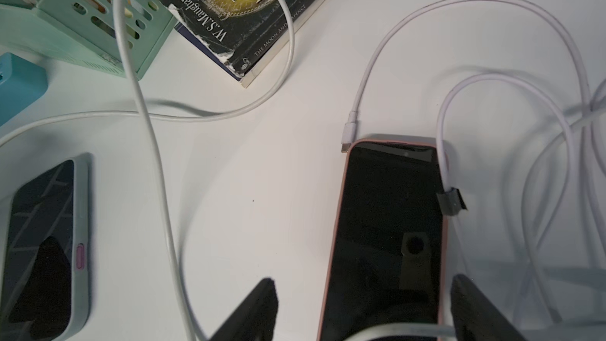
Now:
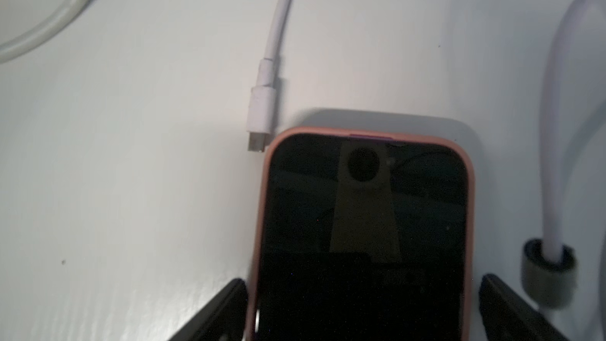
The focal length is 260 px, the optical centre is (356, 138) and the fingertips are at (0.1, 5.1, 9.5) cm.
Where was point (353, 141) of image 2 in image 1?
[388, 145]
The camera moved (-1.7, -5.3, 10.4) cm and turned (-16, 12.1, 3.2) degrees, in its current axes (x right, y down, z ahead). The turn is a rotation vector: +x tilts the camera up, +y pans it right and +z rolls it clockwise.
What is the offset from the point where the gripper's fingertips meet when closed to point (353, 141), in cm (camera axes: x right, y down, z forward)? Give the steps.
In image 1: (388, 145)
Lens distortion: small
Corrected for the turn = (388, 145) rotated by (16, -12.1, -3.2) degrees = (331, 71)
Shift in y = 71 − 141 = -70 px
Pixels from centre = 71 − 138 = -67 px
Depth = (focal length × move down − pixels from centre × move ahead) ÷ shift = (260 × (-5.3) − (-67) × 10.4) ÷ (-70) = (-1378 − (-696.8)) ÷ (-70) = -681.2 ÷ (-70) = 9.7 cm
Right of the camera = (x − centre x) × depth ÷ focal length = (353 − 356) × 9.7 ÷ 260 = -0.1 cm
Down from the camera = (y − centre y) × depth ÷ focal length = (141 − 138) × 9.7 ÷ 260 = 0.1 cm
From the fingertips = (right, down, depth) − fingertips = (-0.1, 0.1, 9.7) − (0.1, 5.1, 9.5) = (-0.2, -5.0, 0.2) cm
Would the fingertips close on that exact spot? no
